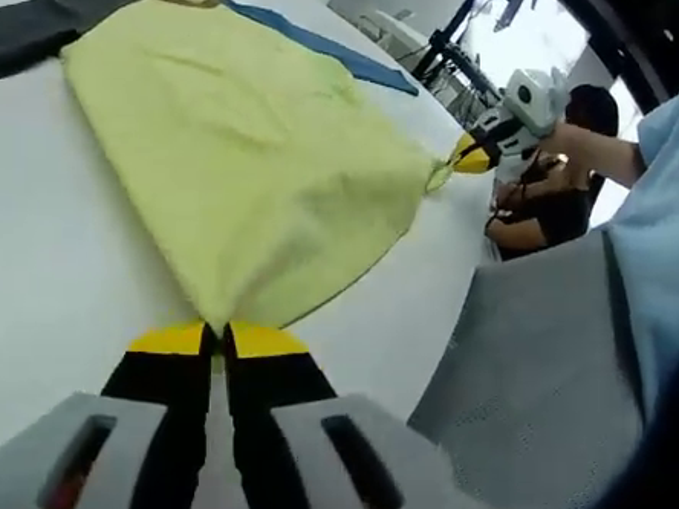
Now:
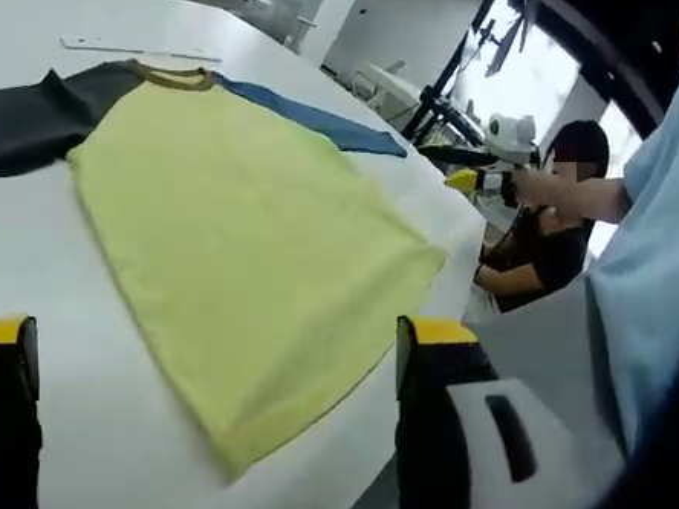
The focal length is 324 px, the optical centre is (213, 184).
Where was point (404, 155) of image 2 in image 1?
[415, 93]
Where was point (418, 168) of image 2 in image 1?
[429, 106]
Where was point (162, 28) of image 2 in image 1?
out of view
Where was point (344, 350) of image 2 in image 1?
[367, 267]
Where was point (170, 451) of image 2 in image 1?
hidden
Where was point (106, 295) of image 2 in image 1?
[101, 194]
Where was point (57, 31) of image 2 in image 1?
out of view
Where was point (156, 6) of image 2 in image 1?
out of view
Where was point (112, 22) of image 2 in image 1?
out of view
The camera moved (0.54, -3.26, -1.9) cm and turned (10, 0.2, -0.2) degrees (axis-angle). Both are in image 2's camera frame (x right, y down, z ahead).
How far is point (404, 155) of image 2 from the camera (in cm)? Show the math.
In image 1: (415, 93)
Lens distortion: too large to triangulate
Depth by eye ≈ 59.1 cm
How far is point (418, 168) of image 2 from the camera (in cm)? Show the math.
In image 1: (429, 106)
Lens distortion: too large to triangulate
Depth by eye ≈ 58.6 cm
